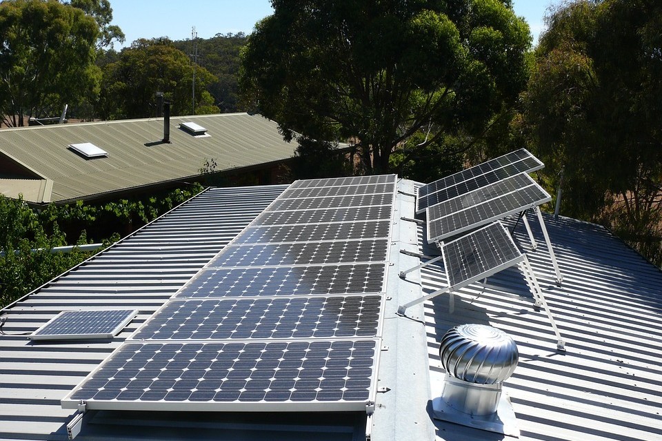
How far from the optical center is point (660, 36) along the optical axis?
60.4 ft

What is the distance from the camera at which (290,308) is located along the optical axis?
6.64 m

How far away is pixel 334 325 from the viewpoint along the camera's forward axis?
6.04m

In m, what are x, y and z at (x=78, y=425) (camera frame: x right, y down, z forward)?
(-2.18, 1.77, 4.97)

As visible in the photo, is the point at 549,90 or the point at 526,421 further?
the point at 549,90

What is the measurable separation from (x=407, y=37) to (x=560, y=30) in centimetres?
713

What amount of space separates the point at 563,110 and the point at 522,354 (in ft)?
51.1

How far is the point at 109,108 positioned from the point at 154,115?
23.1 feet

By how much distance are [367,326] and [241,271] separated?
2.86 m

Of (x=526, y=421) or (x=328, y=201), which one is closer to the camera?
(x=526, y=421)

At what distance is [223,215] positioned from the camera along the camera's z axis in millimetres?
14812

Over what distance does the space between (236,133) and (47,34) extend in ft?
86.7

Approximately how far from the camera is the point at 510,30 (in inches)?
1160

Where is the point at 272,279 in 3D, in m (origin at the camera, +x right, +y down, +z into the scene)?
(-0.78, 0.79, 7.75)

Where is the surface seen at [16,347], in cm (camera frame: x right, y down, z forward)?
(-423, 171, 775)

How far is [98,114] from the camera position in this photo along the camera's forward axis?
70.2 meters

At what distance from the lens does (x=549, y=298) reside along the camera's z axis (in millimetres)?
10266

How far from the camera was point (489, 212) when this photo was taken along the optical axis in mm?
9492

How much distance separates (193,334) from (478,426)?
305cm

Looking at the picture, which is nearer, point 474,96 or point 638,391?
point 638,391

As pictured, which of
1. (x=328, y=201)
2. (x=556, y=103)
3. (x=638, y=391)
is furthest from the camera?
(x=556, y=103)

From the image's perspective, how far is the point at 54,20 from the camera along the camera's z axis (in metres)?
52.2

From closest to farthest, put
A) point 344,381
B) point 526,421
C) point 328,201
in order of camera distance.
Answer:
point 344,381 < point 526,421 < point 328,201
